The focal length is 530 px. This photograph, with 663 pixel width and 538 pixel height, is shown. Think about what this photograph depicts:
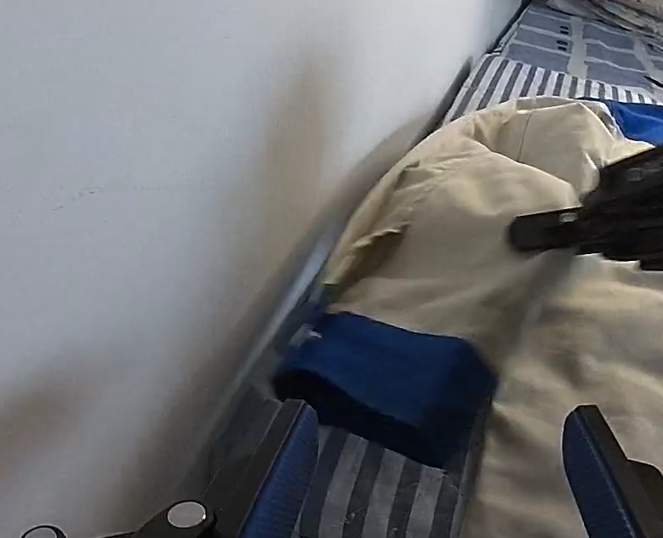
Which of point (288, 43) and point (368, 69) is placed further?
point (368, 69)

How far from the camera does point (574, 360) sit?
0.302 meters

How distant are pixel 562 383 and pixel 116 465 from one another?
0.826ft

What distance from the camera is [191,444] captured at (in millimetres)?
260

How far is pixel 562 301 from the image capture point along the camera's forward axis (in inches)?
13.44

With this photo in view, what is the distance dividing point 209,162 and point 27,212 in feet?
0.323

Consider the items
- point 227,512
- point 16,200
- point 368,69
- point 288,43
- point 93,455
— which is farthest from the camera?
point 368,69

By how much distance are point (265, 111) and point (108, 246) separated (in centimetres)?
11.4

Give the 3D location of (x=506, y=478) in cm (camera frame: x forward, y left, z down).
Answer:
(24.5, -8.8, 11.0)

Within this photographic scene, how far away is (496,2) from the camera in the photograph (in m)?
0.835

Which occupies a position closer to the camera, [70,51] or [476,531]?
[70,51]

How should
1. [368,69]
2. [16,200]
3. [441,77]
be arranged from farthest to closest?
[441,77] → [368,69] → [16,200]

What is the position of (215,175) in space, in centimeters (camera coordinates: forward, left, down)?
(23.0, 5.3, -4.2)

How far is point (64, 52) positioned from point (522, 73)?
706 mm

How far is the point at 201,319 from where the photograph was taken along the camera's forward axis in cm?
25.0

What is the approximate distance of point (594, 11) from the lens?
1148 millimetres

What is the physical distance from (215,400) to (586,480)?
0.226m

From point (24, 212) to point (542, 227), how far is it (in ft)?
0.662

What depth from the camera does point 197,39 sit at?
0.609 ft

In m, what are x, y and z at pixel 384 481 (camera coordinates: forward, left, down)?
(0.251, -0.024, 0.109)

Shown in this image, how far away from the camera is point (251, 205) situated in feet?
0.883

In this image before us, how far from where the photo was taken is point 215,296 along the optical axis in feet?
0.846

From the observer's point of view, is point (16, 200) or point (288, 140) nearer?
point (16, 200)
